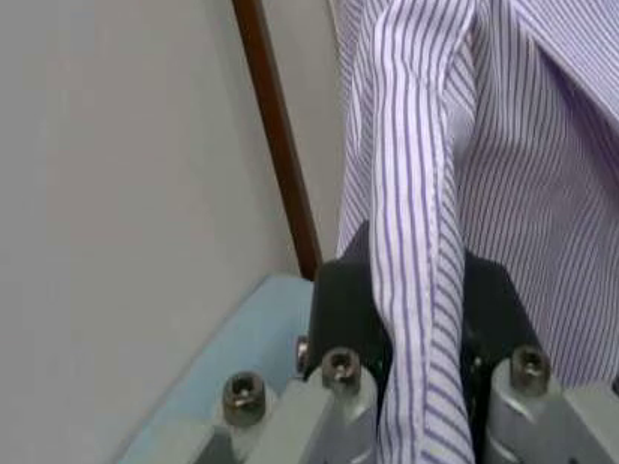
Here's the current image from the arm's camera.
[INFO] distance between the spot at 228,226 and the striped fabric at 523,151: 26.3 in
[INFO] the striped fabric at 523,151 depth: 6.1 in
[INFO] distance the spot at 474,346 to the spot at 74,211: 21.7 in
